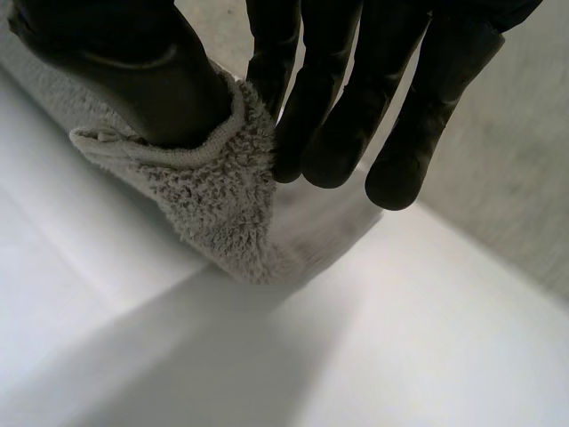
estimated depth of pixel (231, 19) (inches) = 27.8
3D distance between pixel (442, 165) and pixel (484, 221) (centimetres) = 11.3
